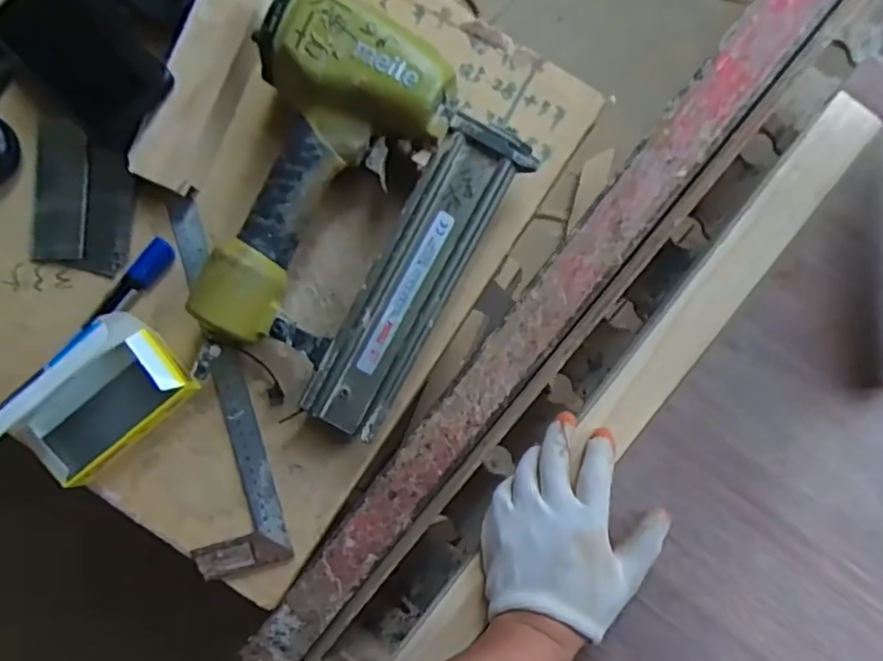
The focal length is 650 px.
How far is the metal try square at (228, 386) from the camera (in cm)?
51.4
